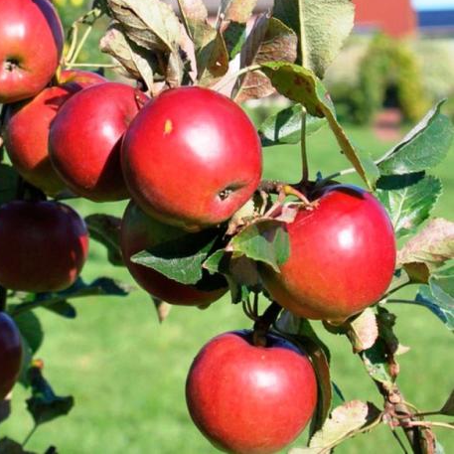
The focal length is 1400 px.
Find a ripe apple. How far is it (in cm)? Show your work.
Pixel: (192, 158)
Opposite edges: (191, 86), (192, 229)
Size in the image = √((192 - 191)² + (229 - 86)²) = 143 px
True size ≈ 7.0 cm
Distance from the camera = focal length · true size / size in the image = 1400 · 7.0 / 143 = 68.5 cm
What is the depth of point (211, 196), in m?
0.688
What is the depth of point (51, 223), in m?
0.732
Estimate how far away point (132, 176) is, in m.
0.688
